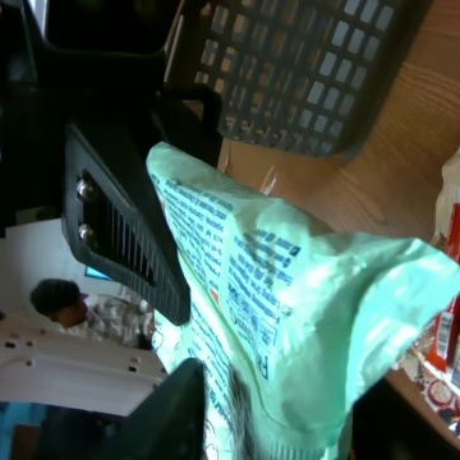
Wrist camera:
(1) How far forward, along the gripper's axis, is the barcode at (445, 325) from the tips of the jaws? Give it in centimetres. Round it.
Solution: 17 cm or so.
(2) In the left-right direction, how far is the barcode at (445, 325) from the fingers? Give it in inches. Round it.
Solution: Roughly 5 in to the right for the barcode at (445, 325).
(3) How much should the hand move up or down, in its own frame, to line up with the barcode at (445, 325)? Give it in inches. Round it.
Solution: In the end effector's frame, the vertical correction needed to align with the barcode at (445, 325) is 5 in down.
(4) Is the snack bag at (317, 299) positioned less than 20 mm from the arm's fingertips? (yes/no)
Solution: No
